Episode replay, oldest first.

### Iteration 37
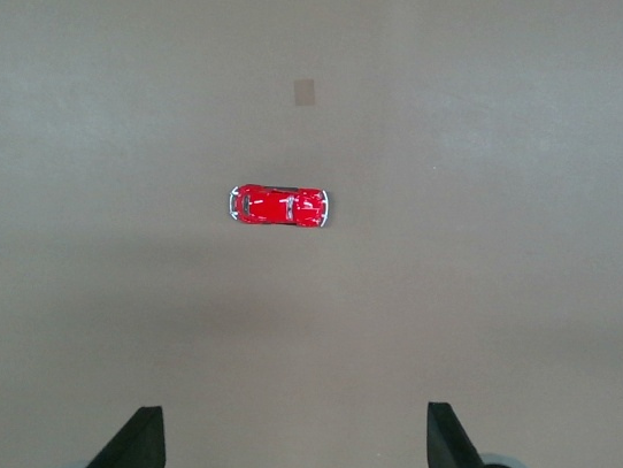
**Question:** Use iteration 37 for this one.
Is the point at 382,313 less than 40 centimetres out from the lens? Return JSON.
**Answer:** {"value": false}


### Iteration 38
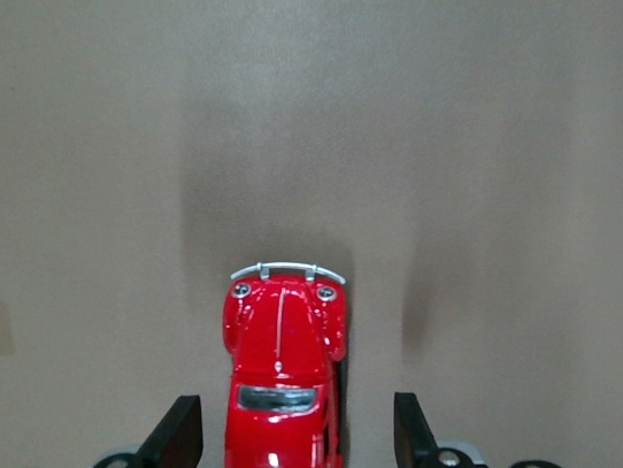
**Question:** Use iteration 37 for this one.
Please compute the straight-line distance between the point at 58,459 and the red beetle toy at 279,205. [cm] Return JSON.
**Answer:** {"value_cm": 48.1}

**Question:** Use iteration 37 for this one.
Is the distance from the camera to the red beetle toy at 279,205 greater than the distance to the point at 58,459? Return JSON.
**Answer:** {"value": false}

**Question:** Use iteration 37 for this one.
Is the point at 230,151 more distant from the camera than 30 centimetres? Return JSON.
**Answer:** {"value": true}

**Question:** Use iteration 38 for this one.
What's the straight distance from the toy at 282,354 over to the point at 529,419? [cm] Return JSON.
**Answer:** {"value_cm": 10.5}

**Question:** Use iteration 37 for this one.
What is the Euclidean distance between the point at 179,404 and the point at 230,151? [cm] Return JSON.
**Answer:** {"value_cm": 34.0}

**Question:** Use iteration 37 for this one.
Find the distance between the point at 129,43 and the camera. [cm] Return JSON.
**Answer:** {"value_cm": 53.2}

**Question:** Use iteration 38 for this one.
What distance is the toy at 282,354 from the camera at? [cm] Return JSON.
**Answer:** {"value_cm": 14.7}

